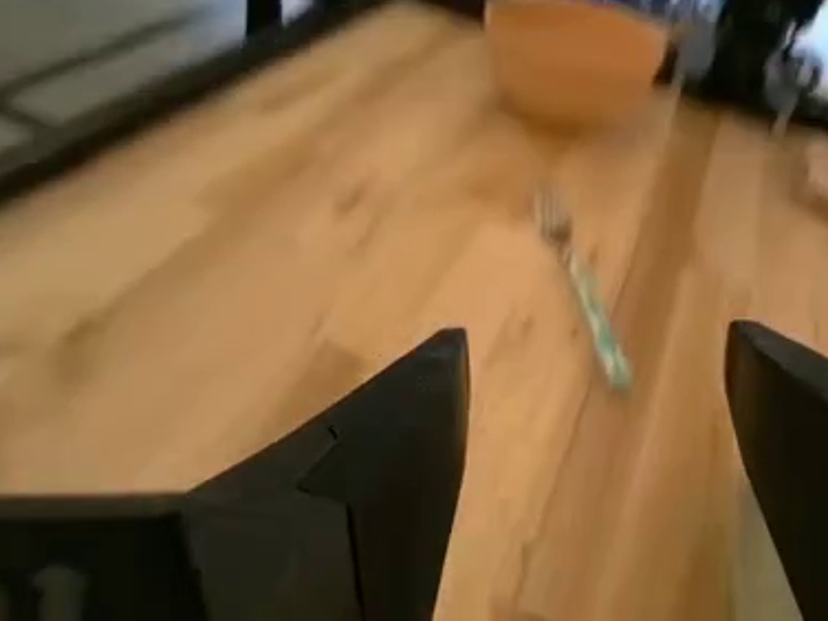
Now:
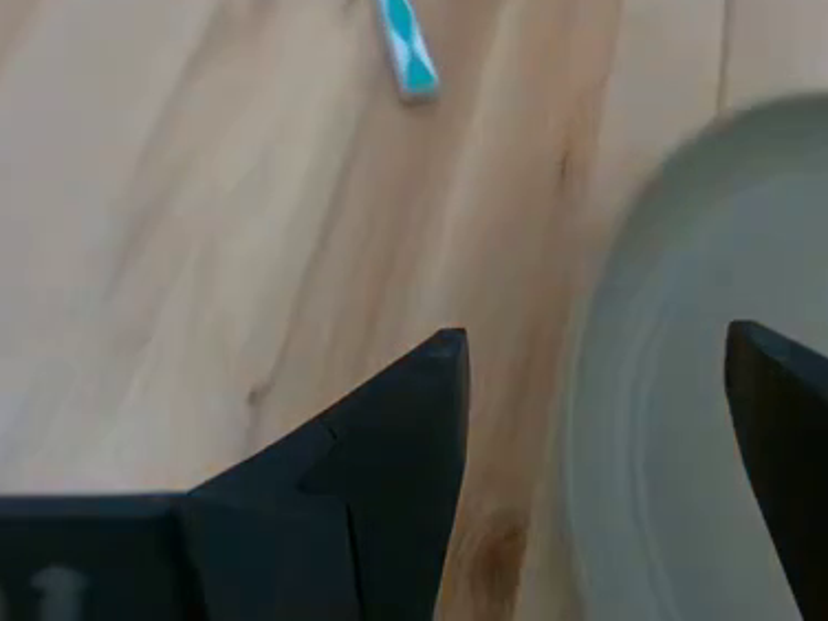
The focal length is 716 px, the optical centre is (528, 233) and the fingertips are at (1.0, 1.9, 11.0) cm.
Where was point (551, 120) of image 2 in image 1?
[702, 406]
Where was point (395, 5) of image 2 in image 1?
[603, 335]
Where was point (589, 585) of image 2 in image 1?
out of view
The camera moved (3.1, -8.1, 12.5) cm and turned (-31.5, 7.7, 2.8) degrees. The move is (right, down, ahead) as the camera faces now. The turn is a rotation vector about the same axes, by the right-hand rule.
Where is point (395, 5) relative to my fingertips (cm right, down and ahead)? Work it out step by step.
In image 1: (603, 335)
Lens distortion: small
Without the rotation = (603, 335) rotated by (31.5, -7.7, -2.8) degrees = (501, -78)
Disparity in x = 501 - 395 = 106 px
Pixels from centre = 501 - 528 = -27 px
Depth = (focal length · move right - pixels from centre · move ahead) / disparity = (716 · 3.1 - (-27) · 12.5) / 106 = (2219.6 - (-337.5)) / 106 = 2557.1 / 106 = 24.1 cm
Right of the camera = (x - centre x) · depth / focal length = (395 - 528) · 24.1 / 716 = -4.5 cm
Down from the camera = (y - centre y) · depth / focal length = (5 - 233) · 24.1 / 716 = -7.7 cm
Offset = (right, down, depth) - fingertips = (-4.5, -7.7, 24.1) - (1.0, 1.9, 11.0) = (-5.5, -9.6, 13.1) cm
Between the fingers? no
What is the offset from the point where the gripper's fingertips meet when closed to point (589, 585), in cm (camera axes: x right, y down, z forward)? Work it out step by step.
In image 1: out of view, so can't triangulate
Estimated depth ≈ 18.9 cm
Right of the camera = (x - centre x) · depth / focal length = (589 - 528) · 18.9 / 716 = 1.6 cm
Down from the camera = (y - centre y) · depth / focal length = (585 - 233) · 18.9 / 716 = 9.3 cm
Offset = (right, down, depth) - fingertips = (1.6, 9.3, 18.9) - (1.0, 1.9, 11.0) = (0.6, 7.4, 7.9) cm
Between the fingers? no
